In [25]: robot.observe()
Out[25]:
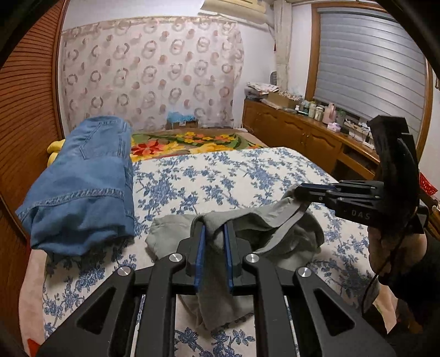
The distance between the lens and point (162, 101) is 1.8 m.
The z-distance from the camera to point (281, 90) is 1.8 m.
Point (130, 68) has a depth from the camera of 1.4 m.
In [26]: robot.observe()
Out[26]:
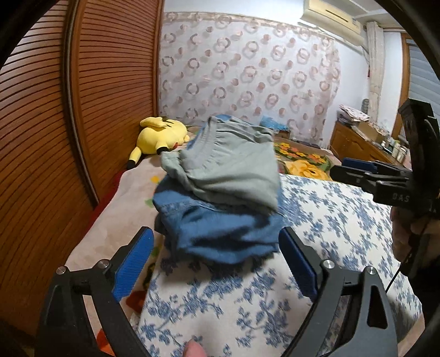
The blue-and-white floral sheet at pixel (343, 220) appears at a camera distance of 0.3 m.
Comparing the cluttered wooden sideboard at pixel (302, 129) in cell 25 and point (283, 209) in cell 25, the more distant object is the cluttered wooden sideboard at pixel (302, 129) in cell 25.
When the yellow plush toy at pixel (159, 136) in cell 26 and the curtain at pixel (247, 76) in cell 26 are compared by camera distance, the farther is the curtain.
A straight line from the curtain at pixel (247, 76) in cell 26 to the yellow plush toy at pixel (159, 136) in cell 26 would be 1.4 m long.
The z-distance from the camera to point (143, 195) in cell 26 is 0.6 m.
